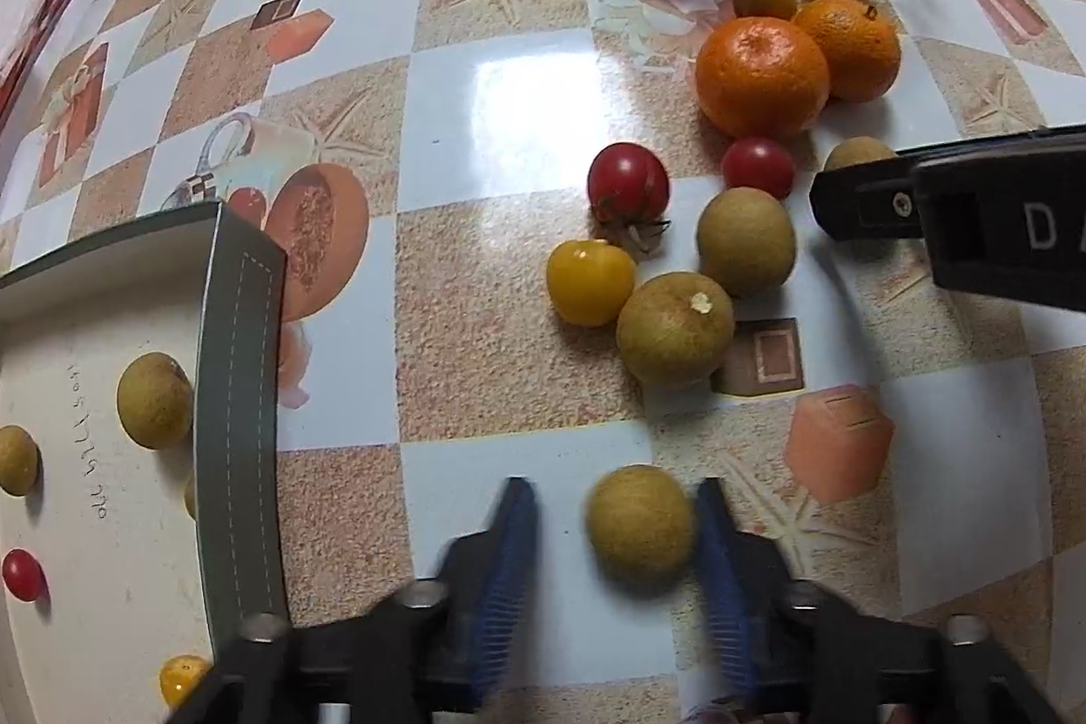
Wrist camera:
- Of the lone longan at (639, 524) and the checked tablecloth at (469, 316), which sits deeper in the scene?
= checked tablecloth
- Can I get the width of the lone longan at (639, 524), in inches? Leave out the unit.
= 0.9
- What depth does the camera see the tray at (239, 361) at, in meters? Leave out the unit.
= 0.115
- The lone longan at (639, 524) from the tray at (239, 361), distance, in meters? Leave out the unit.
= 0.108
